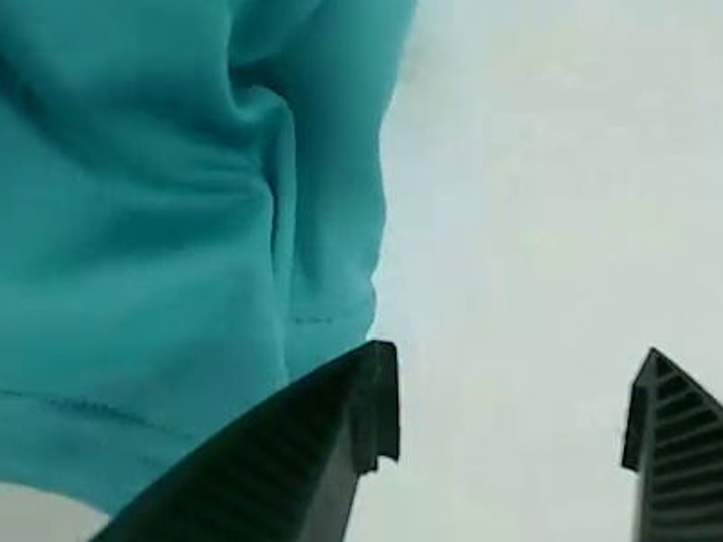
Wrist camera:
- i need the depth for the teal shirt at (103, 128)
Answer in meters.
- The depth is 0.153m.
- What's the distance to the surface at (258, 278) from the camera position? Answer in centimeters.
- I'd estimate 16.4cm.
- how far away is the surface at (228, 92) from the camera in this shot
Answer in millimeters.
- Close to 151mm.
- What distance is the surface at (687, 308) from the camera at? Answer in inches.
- It's 7.8in away.
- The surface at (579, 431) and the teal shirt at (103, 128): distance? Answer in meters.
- Around 0.135m.
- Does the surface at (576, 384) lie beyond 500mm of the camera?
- nope
